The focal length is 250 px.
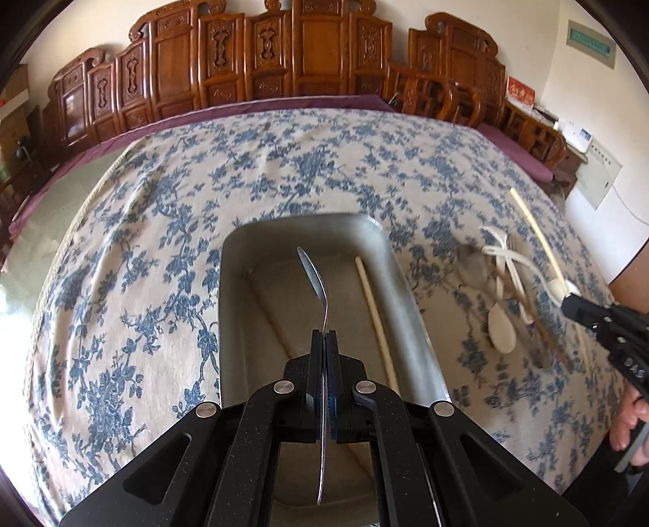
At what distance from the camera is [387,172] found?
13.32 inches

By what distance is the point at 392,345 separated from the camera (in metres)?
0.182

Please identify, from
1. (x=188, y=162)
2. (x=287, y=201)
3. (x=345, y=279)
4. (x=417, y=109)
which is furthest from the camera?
(x=417, y=109)

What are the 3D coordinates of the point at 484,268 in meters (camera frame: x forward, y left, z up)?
(0.242, -0.182, 0.008)

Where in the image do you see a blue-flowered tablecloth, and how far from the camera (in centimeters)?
(162, 243), 23.7 centimeters

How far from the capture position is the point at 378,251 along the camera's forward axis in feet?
0.642

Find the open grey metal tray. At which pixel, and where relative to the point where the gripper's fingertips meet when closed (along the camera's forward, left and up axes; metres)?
(410, 300), offset (0.023, -0.055, 0.019)

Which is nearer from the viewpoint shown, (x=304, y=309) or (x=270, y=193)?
(x=304, y=309)

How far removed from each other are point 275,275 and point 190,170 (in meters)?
0.255

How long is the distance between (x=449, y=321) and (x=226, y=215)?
25.8 cm

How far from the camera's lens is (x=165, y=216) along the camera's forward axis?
0.860 feet

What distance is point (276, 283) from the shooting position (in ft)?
0.701

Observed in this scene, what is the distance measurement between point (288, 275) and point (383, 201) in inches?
6.27

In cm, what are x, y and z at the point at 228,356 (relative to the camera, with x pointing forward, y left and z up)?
(13.7, 5.7, -4.9)

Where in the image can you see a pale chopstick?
(375, 320)

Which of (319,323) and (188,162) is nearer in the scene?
(319,323)

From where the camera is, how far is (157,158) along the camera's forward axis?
35.6cm

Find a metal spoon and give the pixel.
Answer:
[314, 276]

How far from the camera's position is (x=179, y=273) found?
21.6cm

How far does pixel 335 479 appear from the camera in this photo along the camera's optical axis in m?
0.127

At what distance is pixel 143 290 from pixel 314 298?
17.2 centimetres
